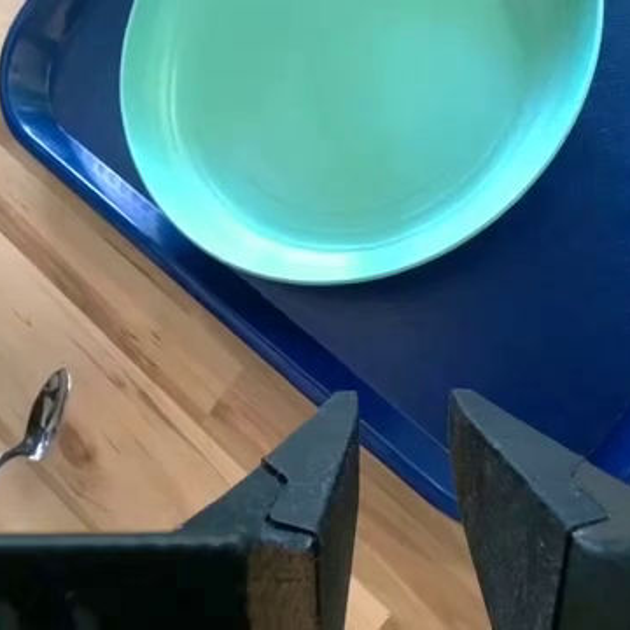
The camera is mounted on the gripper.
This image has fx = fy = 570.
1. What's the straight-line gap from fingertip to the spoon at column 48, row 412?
It's 12.3 inches.
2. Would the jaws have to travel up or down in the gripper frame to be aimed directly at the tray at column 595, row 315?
Shift down.
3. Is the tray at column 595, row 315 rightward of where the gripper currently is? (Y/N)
Y.
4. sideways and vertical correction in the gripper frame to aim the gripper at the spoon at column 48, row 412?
You'd move 7.9 inches left and 4.8 inches down.
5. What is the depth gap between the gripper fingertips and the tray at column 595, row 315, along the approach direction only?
6.4 inches from the fingertips.
